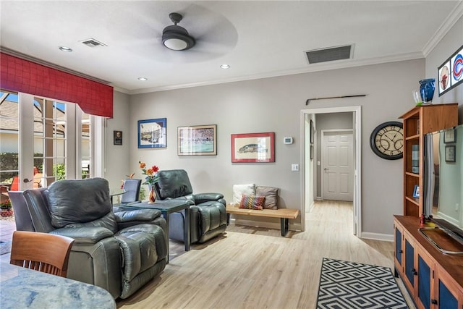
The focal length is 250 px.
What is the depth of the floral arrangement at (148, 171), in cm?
343.6
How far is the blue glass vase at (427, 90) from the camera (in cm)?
263.3
